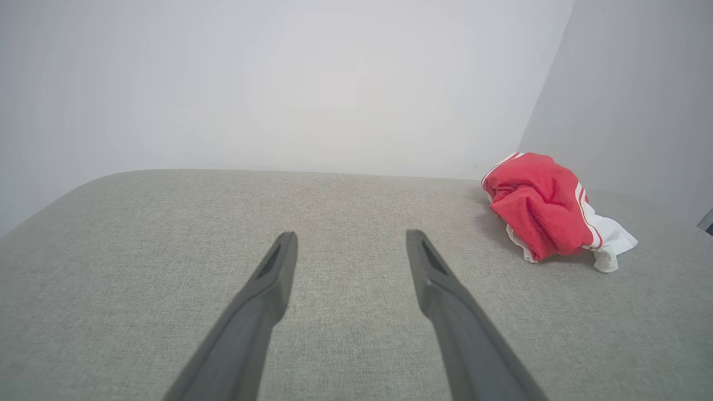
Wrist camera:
Q: Could you figure out which of the surface at (x=82, y=65) and the surface at (x=156, y=273) is farther away? Use a full sentence.
A: Looking at the surface at (x=82, y=65) and the surface at (x=156, y=273), the one further back is the surface at (x=82, y=65).
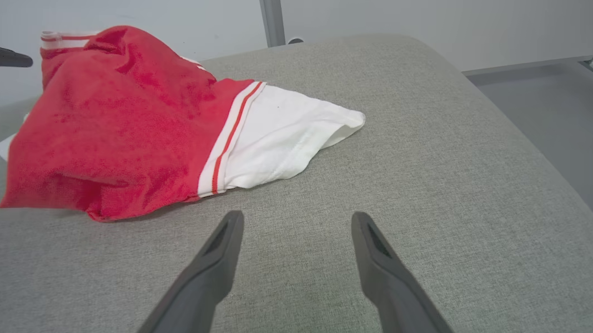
Q: Could you figure out which of the surface at (x=333, y=245) and the surface at (x=291, y=113) is farther away? Use a full sentence.
A: Looking at the surface at (x=333, y=245) and the surface at (x=291, y=113), the one further back is the surface at (x=291, y=113).
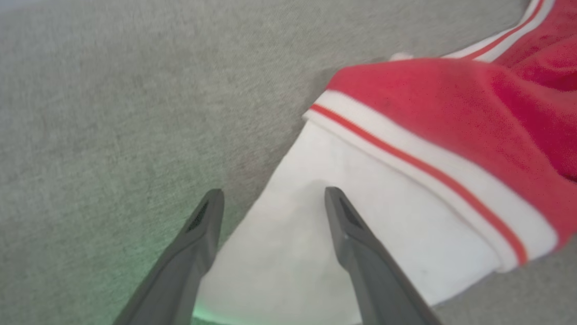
Q: Could you figure out which of the surface at (x=230, y=161) and the surface at (x=274, y=308) is farther away? Use a full sentence.
A: Looking at the surface at (x=230, y=161) and the surface at (x=274, y=308), the one further back is the surface at (x=230, y=161).
